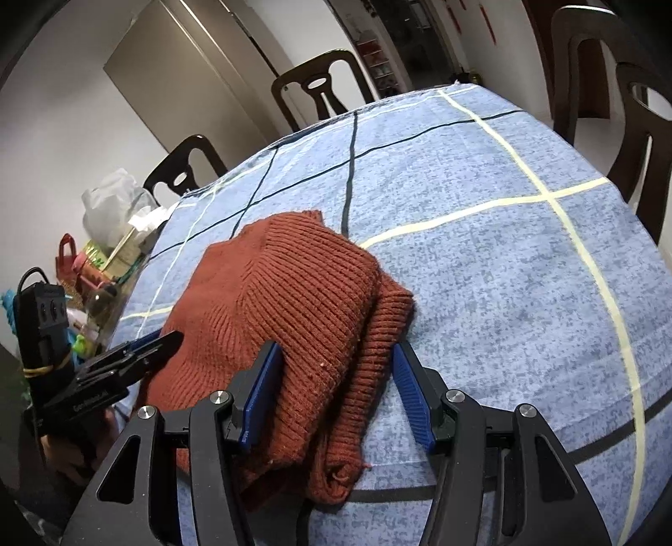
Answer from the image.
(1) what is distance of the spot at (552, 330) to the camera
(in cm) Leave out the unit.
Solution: 8.7
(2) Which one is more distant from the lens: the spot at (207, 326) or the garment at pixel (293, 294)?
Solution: spot at (207, 326)
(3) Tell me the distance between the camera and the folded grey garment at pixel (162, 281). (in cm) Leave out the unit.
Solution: Not found
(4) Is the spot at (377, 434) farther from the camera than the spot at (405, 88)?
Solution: No
